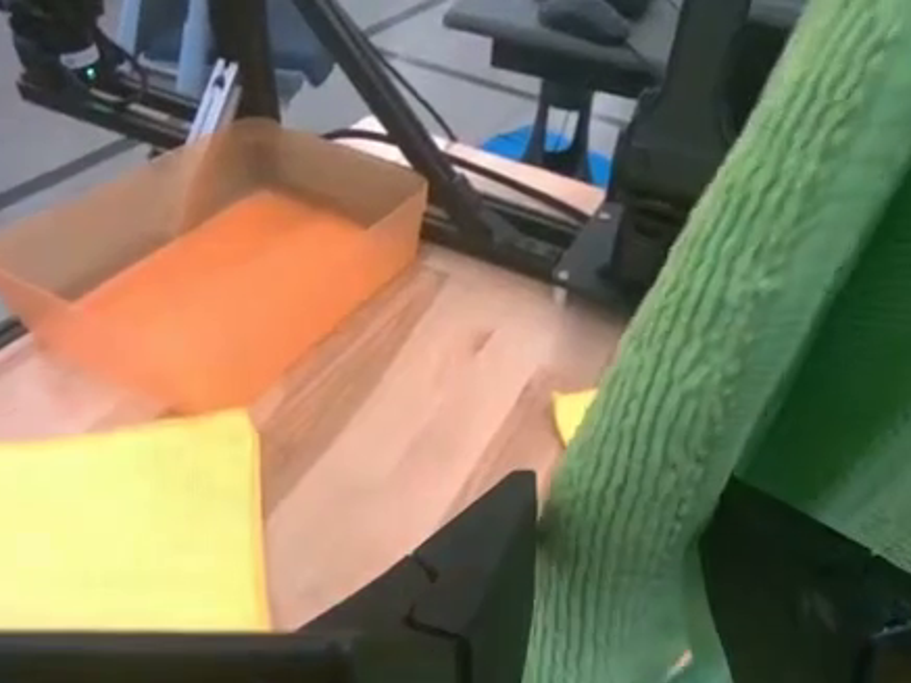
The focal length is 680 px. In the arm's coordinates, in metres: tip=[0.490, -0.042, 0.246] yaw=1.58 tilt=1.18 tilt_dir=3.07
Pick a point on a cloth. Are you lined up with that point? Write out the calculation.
Cloth: at (88, 532)
Where the gripper would land if lowered vertically: (618, 495)
Gap right in the image ≈ -0.215 m
Gap up in the image ≈ 0.138 m, after correcting for the viewing angle (in raw pixels, the point is below the landing spot)
Image right, in the arm's axes = (cos(yaw), sin(yaw)) = (cos(1.58), sin(1.58)) = (-0.009, 1.000)
Image up, in the arm's axes = (-sin(yaw), cos(yaw)) = (-1.000, -0.009)
Move = gap right × image right + gap up × image up = -0.215 × (-0.009, 1.000) + 0.138 × (-1.000, -0.009) = (-0.136, -0.216) m
Target = tip + move = (0.490, -0.042) + (-0.136, -0.216) = (0.354, -0.258) m
Length of the move = √((-0.136)² + (-0.216)²) = 0.255 m
Lined up (within 0.02 m)? 0.255 ≥ 0.02, so no
